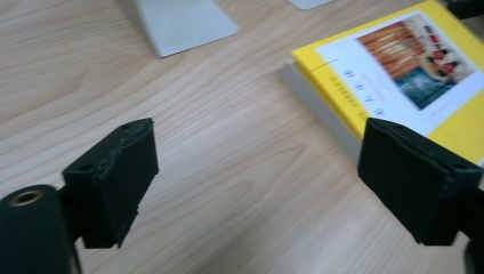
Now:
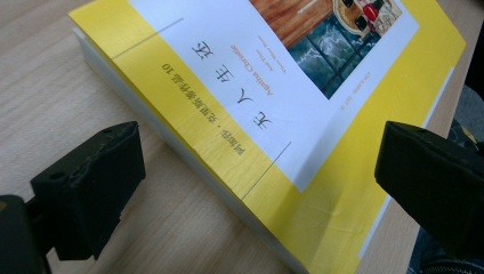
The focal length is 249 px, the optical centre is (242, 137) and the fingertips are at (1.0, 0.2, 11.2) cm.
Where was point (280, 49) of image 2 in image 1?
[389, 80]
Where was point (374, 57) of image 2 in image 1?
[452, 94]
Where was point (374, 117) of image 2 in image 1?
[455, 128]
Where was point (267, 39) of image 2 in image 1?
[381, 74]
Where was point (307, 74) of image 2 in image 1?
[407, 95]
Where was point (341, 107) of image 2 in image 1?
[429, 117]
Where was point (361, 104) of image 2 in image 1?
[443, 119]
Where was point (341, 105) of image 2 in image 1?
[429, 116]
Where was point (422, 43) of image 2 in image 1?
out of view
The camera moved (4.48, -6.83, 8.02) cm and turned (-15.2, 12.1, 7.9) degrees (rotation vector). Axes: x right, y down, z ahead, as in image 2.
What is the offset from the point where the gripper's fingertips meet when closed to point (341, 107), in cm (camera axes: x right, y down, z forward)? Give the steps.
In image 1: (429, 117)
Lens distortion: small
Without the rotation = (429, 117) rotated by (15.2, -12.1, -7.9) degrees = (358, 33)
Parallax in y = 33 - 107 = -74 px
Pixels from centre = 33 - 137 = -104 px
Depth = (focal length × move down - pixels from centre × move ahead) / parallax = (249 × (-6.83) - (-104) × 8.02) / (-74) = (-1700.67 - (-834.08)) / (-74) = -866.59 / (-74) = 11.7 cm
Right of the camera = (x - centre x) × depth / focal length = (341 - 242) × 11.7 / 249 = 4.7 cm
Down from the camera = (y - centre y) × depth / focal length = (107 - 137) × 11.7 / 249 = -1.4 cm
Offset = (right, down, depth) - fingertips = (4.7, -1.4, 11.7) - (1.0, 0.2, 11.2) = (3.7, -1.6, 0.5) cm
Would the fingertips close on that exact spot? maybe
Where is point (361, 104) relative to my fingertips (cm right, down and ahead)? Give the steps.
In image 1: (443, 119)
Lens distortion: small
Without the rotation = (443, 119) rotated by (15.2, -12.1, -7.9) degrees = (369, 34)
Parallax in y = 34 - 104 = -70 px
Pixels from centre = 34 - 137 = -103 px
Depth = (focal length × move down - pixels from centre × move ahead) / parallax = (249 × (-6.83) - (-103) × 8.02) / (-70) = (-1700.67 - (-826.06)) / (-70) = -874.61 / (-70) = 12.5 cm
Right of the camera = (x - centre x) × depth / focal length = (361 - 242) × 12.5 / 249 = 6.0 cm
Down from the camera = (y - centre y) × depth / focal length = (104 - 137) × 12.5 / 249 = -1.7 cm
Offset = (right, down, depth) - fingertips = (6.0, -1.7, 12.5) - (1.0, 0.2, 11.2) = (5.0, -1.9, 1.3) cm
Would the fingertips close on that exact spot? no
